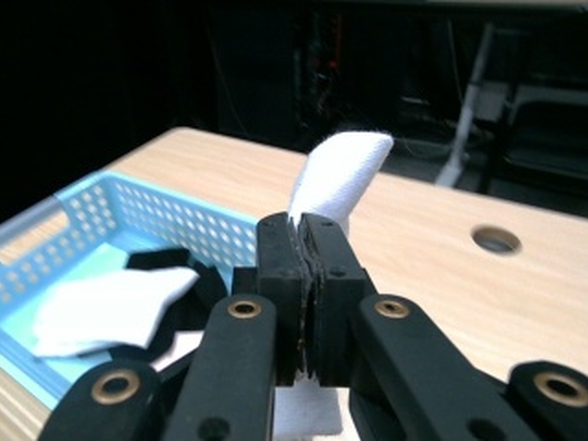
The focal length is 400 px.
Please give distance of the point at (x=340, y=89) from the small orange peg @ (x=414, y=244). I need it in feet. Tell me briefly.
There isn't a small orange peg in this view.

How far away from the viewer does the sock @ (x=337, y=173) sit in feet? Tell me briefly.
The sock @ (x=337, y=173) sits 0.4 ft from the camera.

